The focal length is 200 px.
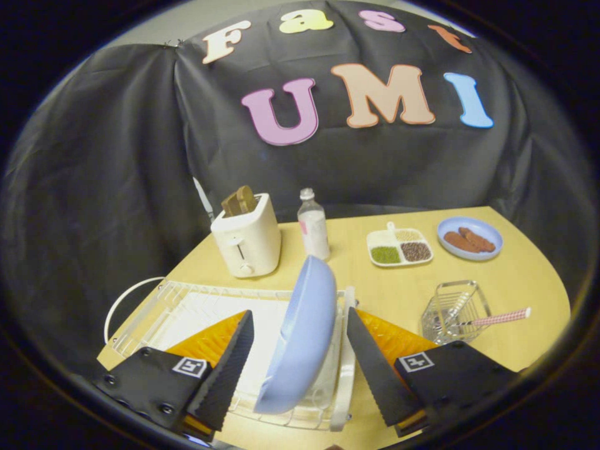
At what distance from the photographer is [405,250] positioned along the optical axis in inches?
17.68

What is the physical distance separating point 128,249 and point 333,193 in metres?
0.81

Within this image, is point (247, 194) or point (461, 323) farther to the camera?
point (247, 194)

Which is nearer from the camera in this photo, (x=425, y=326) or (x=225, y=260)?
(x=425, y=326)

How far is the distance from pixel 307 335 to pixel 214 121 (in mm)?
901

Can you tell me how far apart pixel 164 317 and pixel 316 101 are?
2.954ft

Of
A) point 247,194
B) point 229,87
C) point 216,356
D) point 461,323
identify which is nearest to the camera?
point 216,356

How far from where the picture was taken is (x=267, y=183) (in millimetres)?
827

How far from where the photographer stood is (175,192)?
27.81 inches

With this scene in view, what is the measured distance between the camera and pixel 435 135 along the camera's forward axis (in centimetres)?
57.2

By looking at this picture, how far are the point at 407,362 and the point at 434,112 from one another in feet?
2.84

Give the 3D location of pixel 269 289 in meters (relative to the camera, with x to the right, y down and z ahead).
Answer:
(-0.070, 0.165, 0.436)

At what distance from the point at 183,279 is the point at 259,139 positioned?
0.64 m

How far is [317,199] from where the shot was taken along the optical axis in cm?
82.7

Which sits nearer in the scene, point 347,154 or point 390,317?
point 390,317

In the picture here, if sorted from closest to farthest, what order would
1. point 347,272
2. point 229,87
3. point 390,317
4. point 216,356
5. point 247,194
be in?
point 216,356 < point 390,317 < point 347,272 < point 247,194 < point 229,87

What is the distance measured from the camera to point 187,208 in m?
0.76

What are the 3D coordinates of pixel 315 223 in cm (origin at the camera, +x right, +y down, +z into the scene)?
(3.5, -0.4, 44.6)

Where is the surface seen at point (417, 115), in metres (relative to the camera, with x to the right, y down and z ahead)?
(0.429, -0.470, 0.560)

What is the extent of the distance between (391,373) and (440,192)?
2.719 feet

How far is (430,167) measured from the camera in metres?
0.64

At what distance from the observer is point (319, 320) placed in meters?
0.10

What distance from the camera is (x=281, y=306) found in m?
0.36
